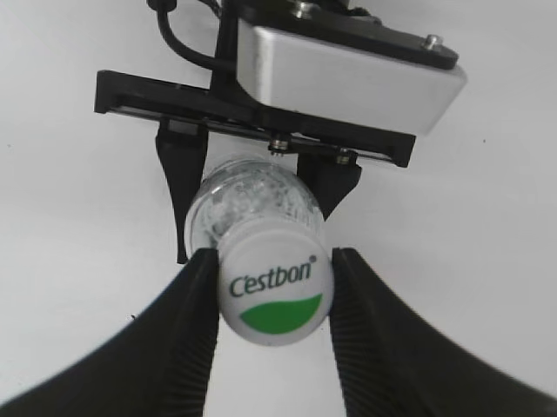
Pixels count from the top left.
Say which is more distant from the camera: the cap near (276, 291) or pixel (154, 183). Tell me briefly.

Pixel (154, 183) lies farther out.

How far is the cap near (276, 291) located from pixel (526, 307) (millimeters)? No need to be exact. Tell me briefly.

Just about 284 mm.

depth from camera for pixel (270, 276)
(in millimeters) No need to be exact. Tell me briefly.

Close to 107 mm.

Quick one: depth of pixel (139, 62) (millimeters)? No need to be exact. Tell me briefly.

Its depth is about 273 mm.

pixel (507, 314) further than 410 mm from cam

no

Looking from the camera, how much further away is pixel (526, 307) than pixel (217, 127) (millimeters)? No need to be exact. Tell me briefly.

Approximately 109 mm.

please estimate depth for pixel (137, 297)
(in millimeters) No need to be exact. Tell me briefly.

I'd estimate 279 mm.

